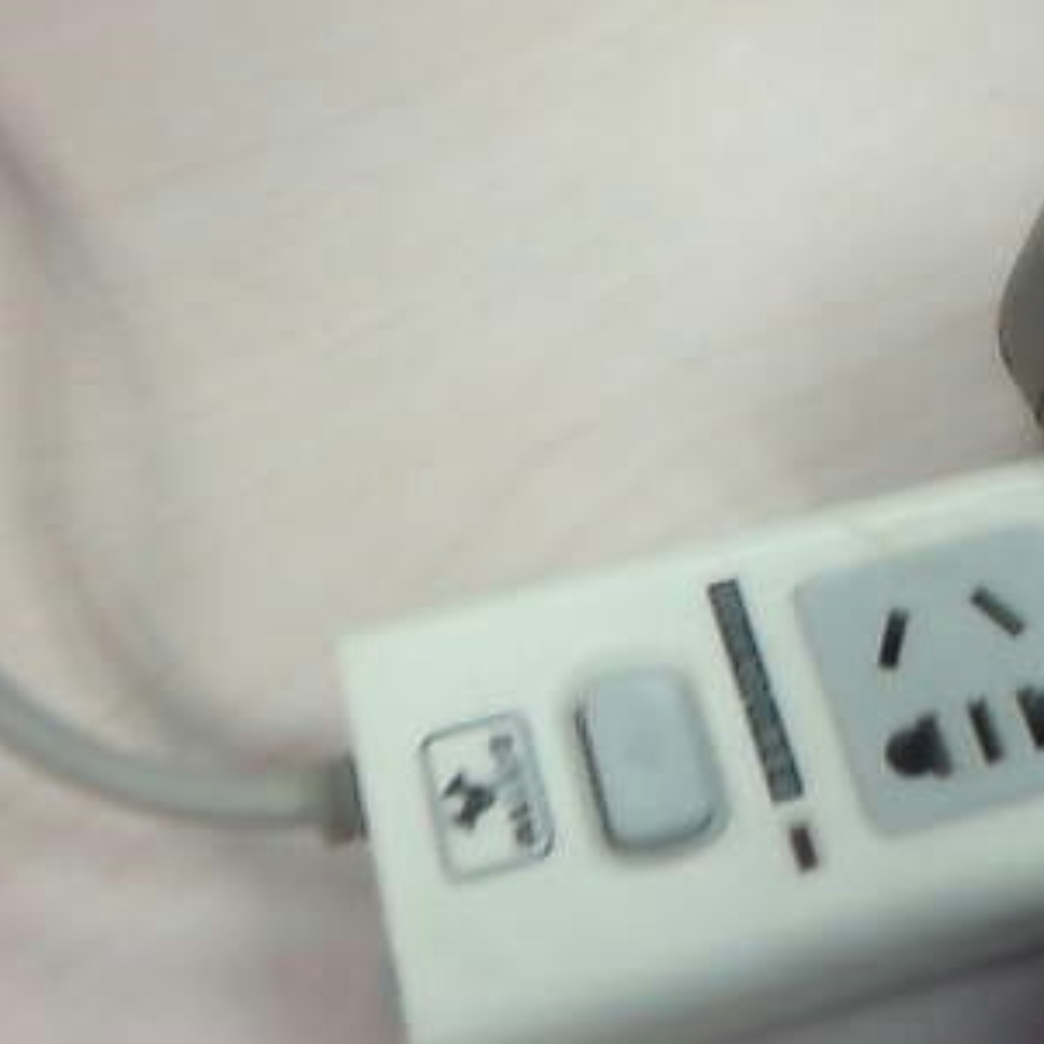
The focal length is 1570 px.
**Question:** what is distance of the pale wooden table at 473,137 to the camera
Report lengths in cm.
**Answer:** That's 26.8 cm.

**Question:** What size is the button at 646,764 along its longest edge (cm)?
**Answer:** 2.2 cm.

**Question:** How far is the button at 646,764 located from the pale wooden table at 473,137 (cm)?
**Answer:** Approximately 13.4 cm.

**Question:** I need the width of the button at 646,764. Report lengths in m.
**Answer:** I'd estimate 0.015 m.

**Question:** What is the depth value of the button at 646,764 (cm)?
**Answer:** 18.0 cm or so.

